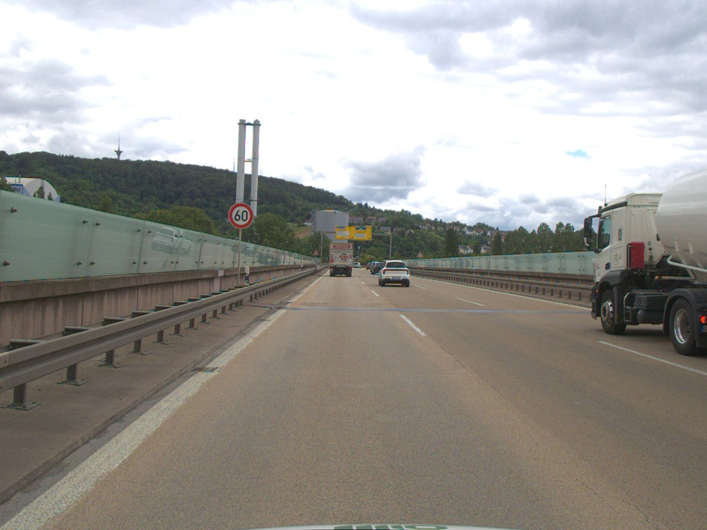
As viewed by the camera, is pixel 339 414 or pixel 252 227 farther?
pixel 252 227

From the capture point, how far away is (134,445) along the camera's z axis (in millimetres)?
5973

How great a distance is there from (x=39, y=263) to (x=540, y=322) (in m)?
13.4

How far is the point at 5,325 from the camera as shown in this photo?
331 inches

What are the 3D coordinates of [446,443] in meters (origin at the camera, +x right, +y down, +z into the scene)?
(0.80, 1.48, 6.20)

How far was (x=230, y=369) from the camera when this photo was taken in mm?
10255

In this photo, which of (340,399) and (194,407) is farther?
(340,399)

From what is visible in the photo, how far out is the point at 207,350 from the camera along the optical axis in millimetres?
11646

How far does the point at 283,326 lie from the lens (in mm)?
17011

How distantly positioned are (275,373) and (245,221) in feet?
39.7

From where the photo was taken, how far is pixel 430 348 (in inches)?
513

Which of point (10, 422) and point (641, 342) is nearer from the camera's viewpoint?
point (10, 422)

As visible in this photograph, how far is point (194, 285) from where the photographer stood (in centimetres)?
1941

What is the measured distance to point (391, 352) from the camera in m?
12.4

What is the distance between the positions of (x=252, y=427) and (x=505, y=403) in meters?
2.94

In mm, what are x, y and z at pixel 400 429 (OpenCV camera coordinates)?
(442, 1476, 6739)

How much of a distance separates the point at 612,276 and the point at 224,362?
386 inches

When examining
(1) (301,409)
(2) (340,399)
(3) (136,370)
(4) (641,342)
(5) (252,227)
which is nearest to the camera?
(1) (301,409)

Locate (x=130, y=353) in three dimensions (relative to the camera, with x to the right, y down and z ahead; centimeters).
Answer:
(-333, 125, 1065)

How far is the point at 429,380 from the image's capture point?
9.49m

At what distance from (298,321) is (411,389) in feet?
32.1

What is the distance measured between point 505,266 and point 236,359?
38704mm

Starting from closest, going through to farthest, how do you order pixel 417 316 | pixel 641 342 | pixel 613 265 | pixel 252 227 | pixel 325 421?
pixel 325 421 < pixel 641 342 < pixel 613 265 < pixel 417 316 < pixel 252 227
